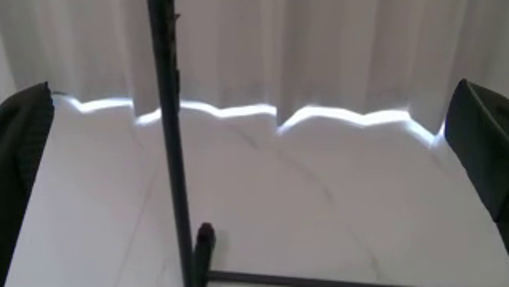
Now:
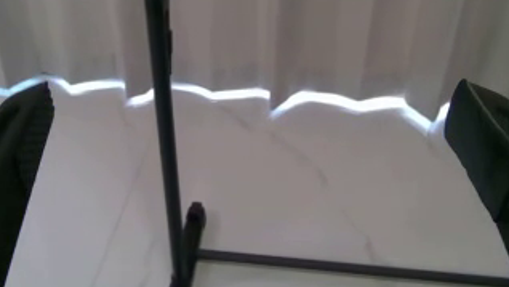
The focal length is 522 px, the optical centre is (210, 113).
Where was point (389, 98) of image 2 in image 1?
[393, 111]
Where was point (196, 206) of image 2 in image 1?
[206, 226]
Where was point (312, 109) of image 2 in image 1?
[318, 124]
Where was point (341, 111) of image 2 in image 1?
[346, 125]
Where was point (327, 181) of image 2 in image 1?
[333, 198]
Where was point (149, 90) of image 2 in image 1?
[157, 107]
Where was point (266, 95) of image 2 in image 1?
[272, 111]
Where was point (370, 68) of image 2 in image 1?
[374, 83]
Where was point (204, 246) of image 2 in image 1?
[214, 267]
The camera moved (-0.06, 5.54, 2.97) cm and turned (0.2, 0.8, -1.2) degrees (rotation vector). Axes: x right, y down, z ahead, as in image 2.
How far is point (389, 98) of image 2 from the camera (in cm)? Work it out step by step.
Same point in image 1: (393, 111)
Lens distortion: small
With the camera's turn undone = (393, 111) rotated by (-0.2, -0.8, 1.2) degrees = (385, 117)
Parallax in y = 117 - 98 = 19 px
Pixels from centre = 117 - 113 = 4 px
Depth = (focal length * move down - pixels from centre * move ahead) / parallax = (522 * 5.54 - 4 * 2.97) / 19 = (2891.88 - 11.88) / 19 = 2880 / 19 = 151.6 cm
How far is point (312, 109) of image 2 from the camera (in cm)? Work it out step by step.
Same point in image 1: (318, 124)
Lens distortion: small
With the camera's turn undone = (318, 124) rotated by (-0.2, -0.8, 1.2) degrees = (310, 128)
Parallax in y = 128 - 109 = 19 px
Pixels from centre = 128 - 113 = 15 px
Depth = (focal length * move down - pixels from centre * move ahead) / parallax = (522 * 5.54 - 15 * 2.97) / 19 = (2891.88 - 44.55) / 19 = 2847.33 / 19 = 149.9 cm
